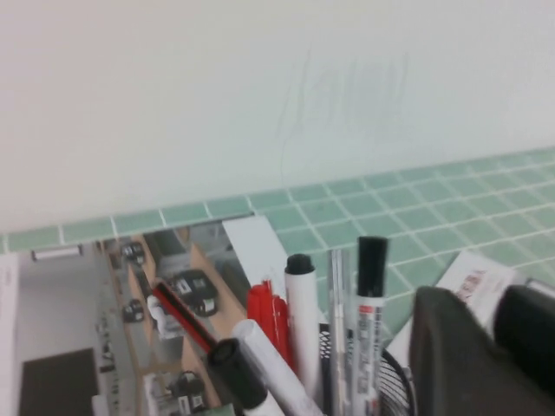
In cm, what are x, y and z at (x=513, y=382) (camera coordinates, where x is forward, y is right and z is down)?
(4.4, 2.0, 1.4)

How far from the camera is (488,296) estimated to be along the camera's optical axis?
0.441 meters

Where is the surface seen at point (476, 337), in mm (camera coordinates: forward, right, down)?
(74, 28, 17)

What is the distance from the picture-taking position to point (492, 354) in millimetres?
62

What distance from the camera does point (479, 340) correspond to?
0.072 m

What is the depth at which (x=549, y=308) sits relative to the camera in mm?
96

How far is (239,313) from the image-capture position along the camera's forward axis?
407 millimetres

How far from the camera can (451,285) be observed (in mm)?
451

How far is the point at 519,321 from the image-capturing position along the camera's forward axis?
105mm

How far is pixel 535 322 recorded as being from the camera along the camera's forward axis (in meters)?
0.100

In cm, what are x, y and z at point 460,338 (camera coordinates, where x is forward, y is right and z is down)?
(7.2, 2.6, 1.7)

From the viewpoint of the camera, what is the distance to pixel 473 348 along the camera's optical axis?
6.4cm
